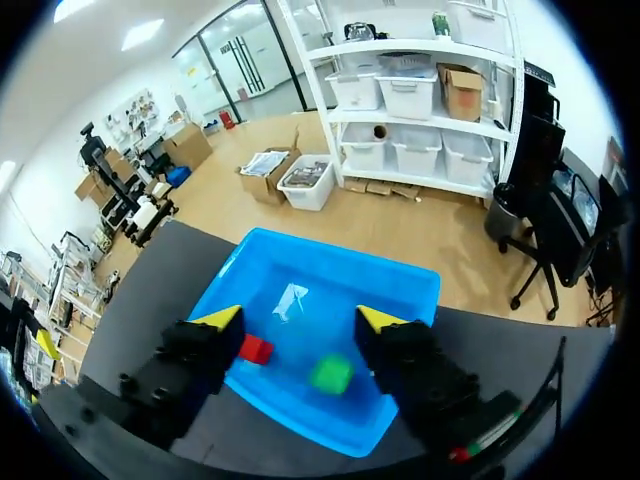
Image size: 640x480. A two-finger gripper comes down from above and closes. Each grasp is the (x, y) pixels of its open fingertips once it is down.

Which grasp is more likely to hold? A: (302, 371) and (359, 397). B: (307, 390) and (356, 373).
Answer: A

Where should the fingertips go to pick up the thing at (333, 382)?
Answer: [[310, 365], [360, 382]]

